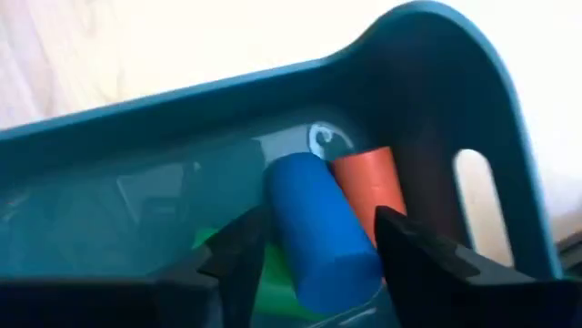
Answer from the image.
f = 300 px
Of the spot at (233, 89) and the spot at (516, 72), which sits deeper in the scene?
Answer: The spot at (516, 72)
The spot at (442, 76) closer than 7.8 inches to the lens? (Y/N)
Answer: Y
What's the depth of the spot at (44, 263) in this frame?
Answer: 5.3 inches
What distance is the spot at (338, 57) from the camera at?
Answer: 4.0 inches
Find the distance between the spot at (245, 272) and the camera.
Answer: 3.0 inches
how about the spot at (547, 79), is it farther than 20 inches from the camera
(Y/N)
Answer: N
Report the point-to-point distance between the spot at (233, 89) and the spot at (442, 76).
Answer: 2.9 inches
